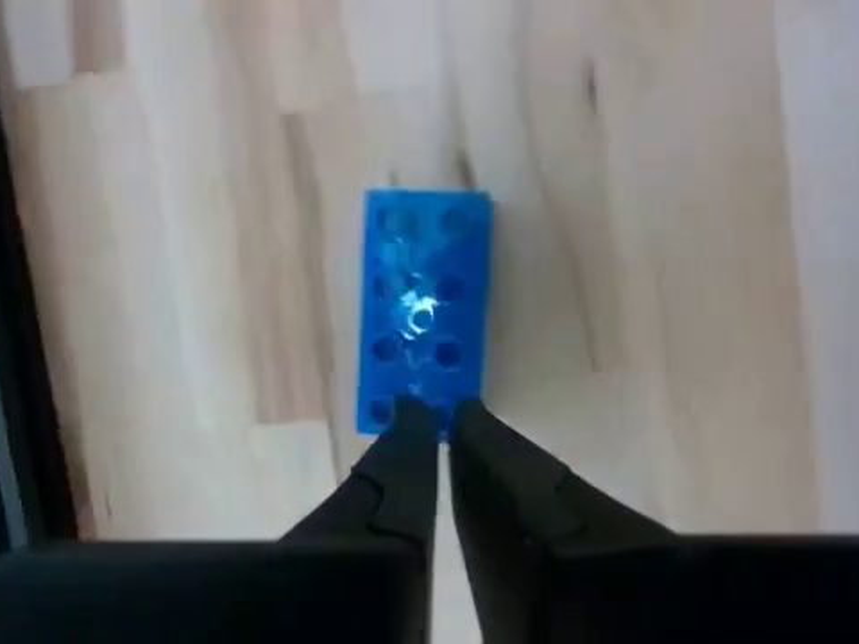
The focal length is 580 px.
Question: The blue block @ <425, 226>: how do the jaws need to move on all three axes to get there?
a: 0.000 m to the left, 0.029 m down, 0.049 m forward
b: 0.000 m to the left, 0.029 m up, 0.049 m forward
Answer: b

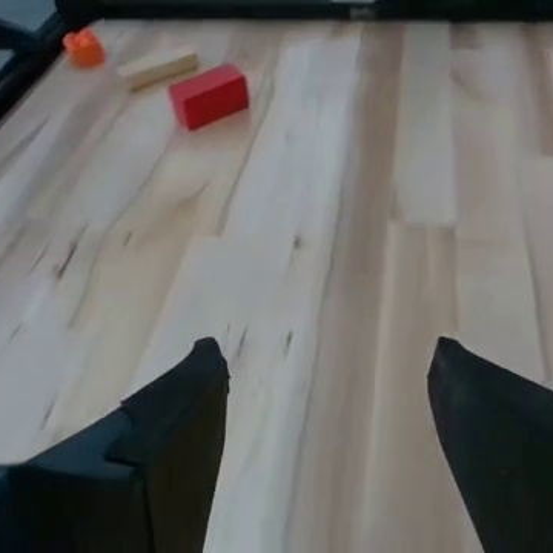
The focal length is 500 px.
Question: The red block @ <209, 97>: how do the jaws need to move on all three axes to get there?
a: 0.070 m to the right, 0.058 m down, 0.341 m forward
b: 0.070 m to the left, 0.058 m up, 0.341 m forward
c: 0.070 m to the left, 0.058 m down, 0.341 m forward
d: 0.070 m to the right, 0.058 m up, 0.341 m forward
Answer: b

